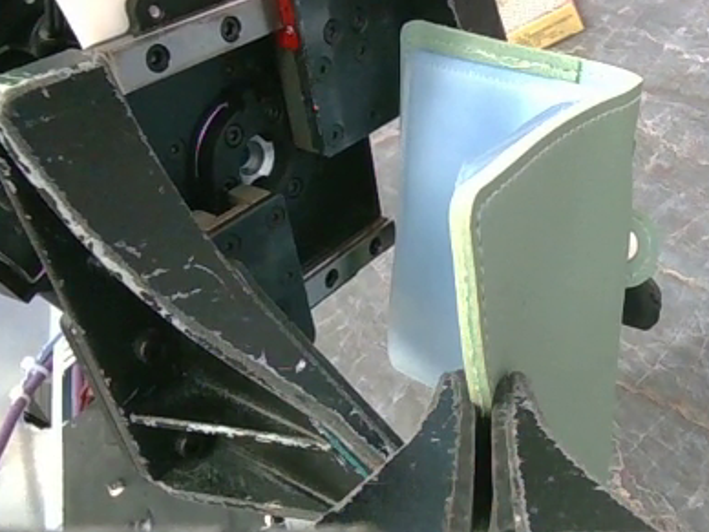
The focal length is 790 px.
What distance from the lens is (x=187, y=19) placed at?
181 millimetres

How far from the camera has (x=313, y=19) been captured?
0.196 metres

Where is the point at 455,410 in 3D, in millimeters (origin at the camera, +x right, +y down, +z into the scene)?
(16, 22, 119)

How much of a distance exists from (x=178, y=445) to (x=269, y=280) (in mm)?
46

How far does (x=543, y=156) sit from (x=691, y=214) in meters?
0.238

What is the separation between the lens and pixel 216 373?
18.0 centimetres

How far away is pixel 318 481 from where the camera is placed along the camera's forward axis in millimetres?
175

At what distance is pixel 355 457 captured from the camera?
0.521 feet

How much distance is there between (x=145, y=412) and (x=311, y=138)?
0.261 ft

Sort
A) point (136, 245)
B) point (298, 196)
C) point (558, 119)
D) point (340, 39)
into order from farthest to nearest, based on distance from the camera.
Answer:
1. point (298, 196)
2. point (340, 39)
3. point (136, 245)
4. point (558, 119)

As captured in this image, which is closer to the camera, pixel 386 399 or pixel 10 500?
pixel 386 399

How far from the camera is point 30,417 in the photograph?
531 mm

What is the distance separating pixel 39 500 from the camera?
0.469 m

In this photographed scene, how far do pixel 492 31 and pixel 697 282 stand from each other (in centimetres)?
15.4

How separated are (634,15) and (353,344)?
25.2 centimetres

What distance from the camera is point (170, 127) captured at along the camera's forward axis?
0.629 feet

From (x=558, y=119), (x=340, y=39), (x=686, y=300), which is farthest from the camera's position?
(x=686, y=300)

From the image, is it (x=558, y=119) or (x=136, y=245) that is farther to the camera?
(x=136, y=245)

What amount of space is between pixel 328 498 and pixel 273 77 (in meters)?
0.105

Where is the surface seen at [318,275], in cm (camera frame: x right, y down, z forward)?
(-0.9, 0.3, 23.2)

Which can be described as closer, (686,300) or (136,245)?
(136,245)

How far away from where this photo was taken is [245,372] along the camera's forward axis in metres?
0.159

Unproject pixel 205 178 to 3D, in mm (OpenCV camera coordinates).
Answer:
(-34, -21, 198)
